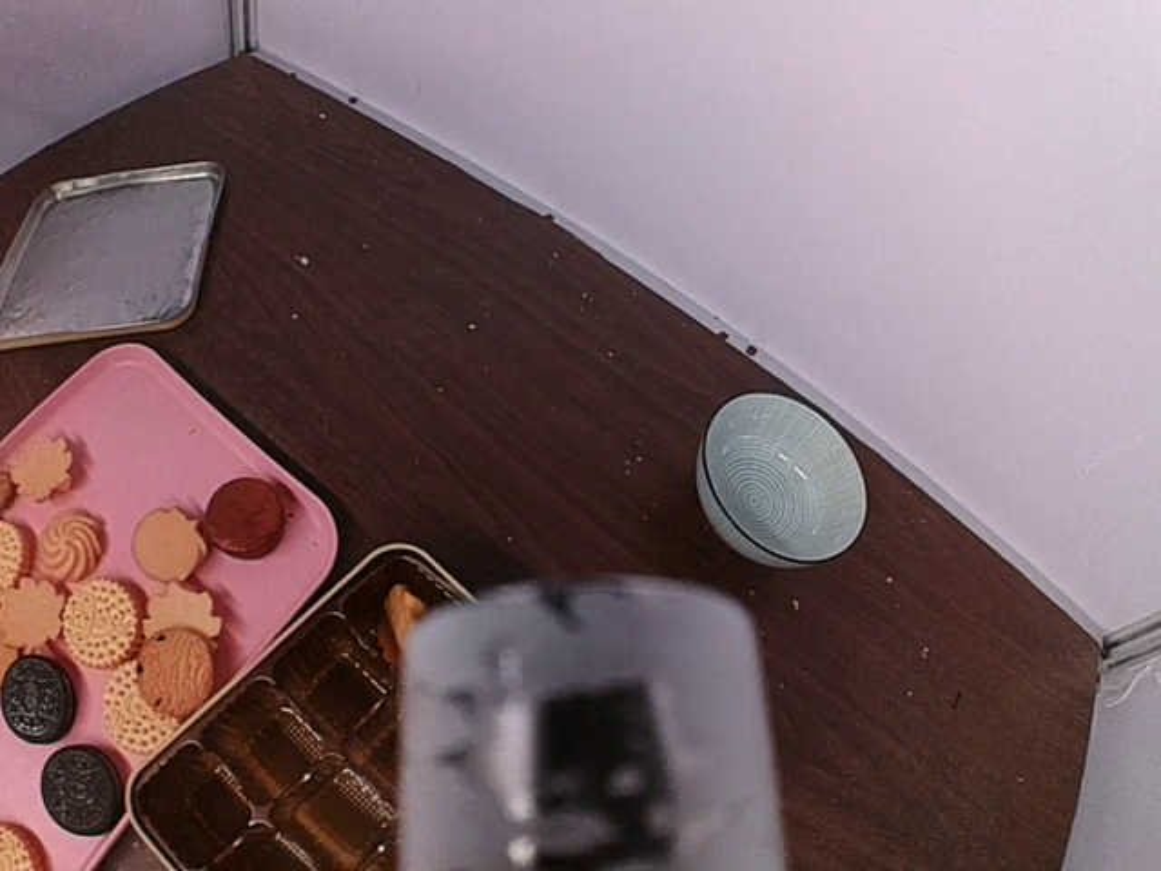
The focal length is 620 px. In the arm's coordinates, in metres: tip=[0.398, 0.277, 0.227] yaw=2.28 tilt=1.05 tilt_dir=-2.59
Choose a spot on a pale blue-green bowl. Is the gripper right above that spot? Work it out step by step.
Pale blue-green bowl: at (780, 479)
Spot straight below the gripper: (484, 791)
Gap right in the image: about 0.172 m
Gap up in the image: about 0.185 m
Image right, in the arm's axes = (cos(yaw), sin(yaw)) = (cos(2.28), sin(2.28)) = (-0.651, 0.759)
Image up, in the arm's axes = (-sin(yaw), cos(yaw)) = (-0.759, -0.651)
Move = gap right * image right + gap up * image up = 0.172 * (-0.651, 0.759) + 0.185 * (-0.759, -0.651) = (-0.252, 0.010) m
Goal = tip + move = (0.398, 0.277) + (-0.252, 0.010) = (0.146, 0.287) m
Distance to move = sqrt((-0.252)^2 + 0.010^2) = 0.252 m
Lined up (within 0.02 m)? 0.252 >= 0.02, so no
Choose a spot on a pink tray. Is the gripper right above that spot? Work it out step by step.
Pink tray: at (151, 443)
Spot straight below the gripper: (484, 791)
Gap right in the image: about -0.216 m
Gap up in the image: about 0.160 m
Image right, in the arm's axes = (cos(yaw), sin(yaw)) = (cos(2.28), sin(2.28)) = (-0.651, 0.759)
Image up, in the arm's axes = (-sin(yaw), cos(yaw)) = (-0.759, -0.651)
Move = gap right * image right + gap up * image up = -0.216 * (-0.651, 0.759) + 0.160 * (-0.759, -0.651) = (0.019, -0.268) m
Goal = tip + move = (0.398, 0.277) + (0.019, -0.268) = (0.417, 0.009) m
Distance to move = sqrt(0.019^2 + (-0.268)^2) = 0.269 m
Lined up (within 0.02 m)? 0.269 >= 0.02, so no
